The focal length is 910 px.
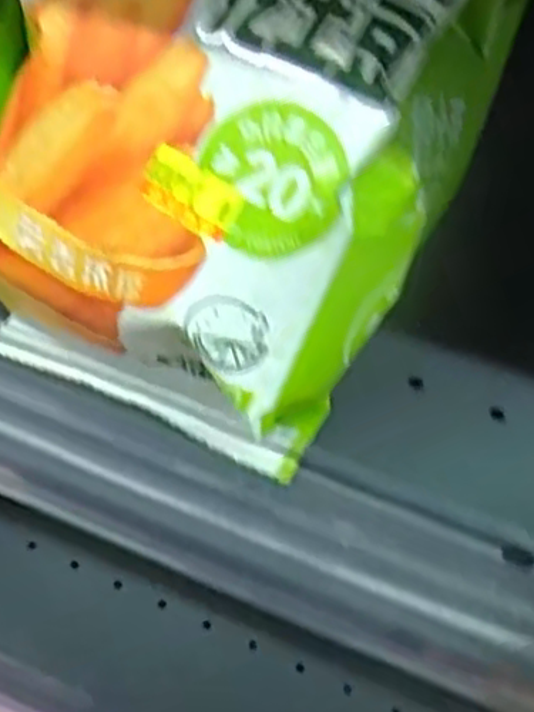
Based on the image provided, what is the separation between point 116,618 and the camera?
465 millimetres

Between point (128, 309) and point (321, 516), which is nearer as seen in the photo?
point (128, 309)

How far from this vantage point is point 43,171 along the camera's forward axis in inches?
7.85

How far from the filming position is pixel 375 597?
0.253 meters

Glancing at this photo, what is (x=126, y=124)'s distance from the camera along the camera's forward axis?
18.7 cm

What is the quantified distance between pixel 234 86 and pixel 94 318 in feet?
0.219

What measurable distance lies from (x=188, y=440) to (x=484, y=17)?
0.131 meters

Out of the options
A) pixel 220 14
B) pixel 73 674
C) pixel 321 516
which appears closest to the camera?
pixel 220 14

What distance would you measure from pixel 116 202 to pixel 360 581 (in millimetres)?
125

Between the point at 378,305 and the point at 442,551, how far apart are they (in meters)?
0.079

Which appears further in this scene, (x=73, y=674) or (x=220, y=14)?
(x=73, y=674)

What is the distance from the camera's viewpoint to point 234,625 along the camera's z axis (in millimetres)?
461

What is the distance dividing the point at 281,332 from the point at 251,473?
6.5 centimetres

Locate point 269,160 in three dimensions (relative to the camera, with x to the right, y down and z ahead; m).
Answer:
(0.001, -0.039, 0.181)

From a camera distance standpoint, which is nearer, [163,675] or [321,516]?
[321,516]

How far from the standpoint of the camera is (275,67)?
0.585 feet

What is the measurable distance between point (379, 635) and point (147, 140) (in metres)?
0.154

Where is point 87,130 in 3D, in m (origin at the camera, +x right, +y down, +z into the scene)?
(-0.038, -0.048, 0.190)

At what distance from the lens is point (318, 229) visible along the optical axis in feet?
0.597

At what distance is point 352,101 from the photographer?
0.576 ft

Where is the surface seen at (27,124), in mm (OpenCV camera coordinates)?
(-54, -52, 198)

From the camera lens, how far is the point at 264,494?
250 millimetres

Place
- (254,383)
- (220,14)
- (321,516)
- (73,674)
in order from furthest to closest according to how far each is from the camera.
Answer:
1. (73,674)
2. (321,516)
3. (254,383)
4. (220,14)
